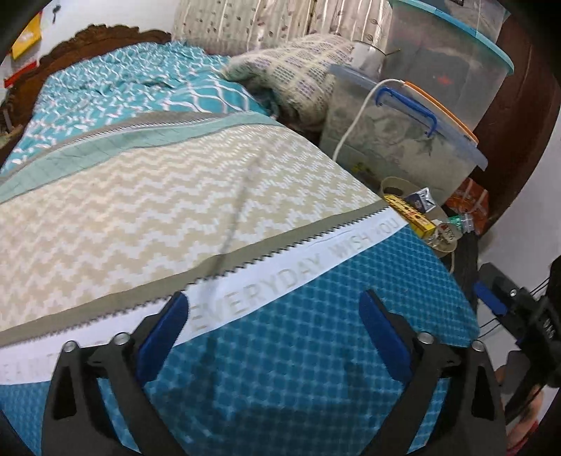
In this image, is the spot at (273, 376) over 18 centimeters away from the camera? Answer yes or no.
No.
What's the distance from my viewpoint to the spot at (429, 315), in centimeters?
19.6 centimeters.
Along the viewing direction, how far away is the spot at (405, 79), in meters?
0.366 meters.
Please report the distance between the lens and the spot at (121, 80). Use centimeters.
71.9 centimeters.
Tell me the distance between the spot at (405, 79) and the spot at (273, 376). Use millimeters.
649 millimeters.
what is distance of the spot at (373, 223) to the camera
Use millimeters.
280 millimeters.
